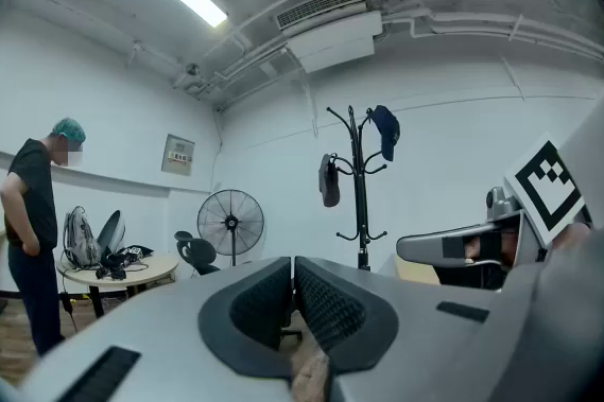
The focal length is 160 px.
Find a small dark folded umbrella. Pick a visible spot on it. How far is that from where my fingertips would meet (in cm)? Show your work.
Where the fingertips would meet: at (303, 254), depth ≈ 11.0 cm
Small dark folded umbrella: at (328, 180), depth ≈ 98.7 cm
Ahead = object depth − fingertip depth = 98.7 − 11.0 = 87.7 cm
Right of the fingertips ≈ 21.4 cm
Down from the fingertips ≈ -5.1 cm
Distance = √(ahead² + right² + down²) = √(87.7² + 21.4² + (-5.1)²) = 90.4 cm
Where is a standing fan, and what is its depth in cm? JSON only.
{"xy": [229, 224], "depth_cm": 196.1}
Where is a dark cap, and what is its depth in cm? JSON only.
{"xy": [385, 127], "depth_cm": 69.3}
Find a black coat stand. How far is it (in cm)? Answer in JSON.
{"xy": [360, 189], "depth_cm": 78.5}
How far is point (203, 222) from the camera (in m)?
1.950
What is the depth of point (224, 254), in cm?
197.1
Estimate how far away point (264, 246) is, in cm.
204.5
